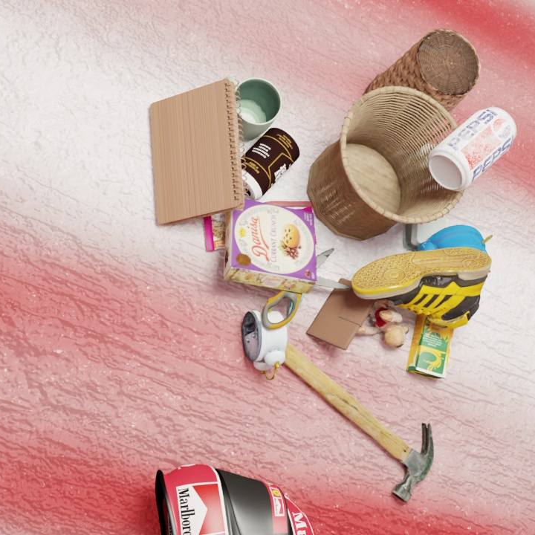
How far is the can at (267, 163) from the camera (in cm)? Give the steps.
Opposite edges: (295, 141), (245, 194)
True span across the view ≈ 12.4 cm
Span in pixels = √((295 − 245)² + (194 − 141)²) = 73 px
Focal length ≈ 680 px
Distance from the camera = focal length × true span ÷ span in pixels = 680 × 12.4 ÷ 73 = 115.5 cm
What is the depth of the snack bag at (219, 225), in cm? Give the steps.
Opposite edges: (204, 235), (312, 210)
True span across the view ≈ 19.0 cm
Span in pixels = √((312 − 204)² + (235 − 210)²) = 111 px
Distance from the camera = focal length × true span ÷ span in pixels = 680 × 19.0 ÷ 111 = 116.4 cm
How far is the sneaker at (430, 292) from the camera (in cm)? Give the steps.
Opposite edges: (357, 271), (477, 309)
True span across the view ≈ 21.2 cm
Span in pixels = √((477 − 357)² + (309 − 271)²) = 126 px
Distance from the camera = focal length × true span ÷ span in pixels = 680 × 21.2 ÷ 126 = 114.4 cm
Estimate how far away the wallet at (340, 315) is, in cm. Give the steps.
Opposite edges: (351, 290), (320, 340)
True span across the view ≈ 10.1 cm
Span in pixels = √((351 − 320)² + (340 − 290)²) = 59 px
Distance from the camera = focal length × true span ÷ span in pixels = 680 × 10.1 ÷ 59 = 116.4 cm
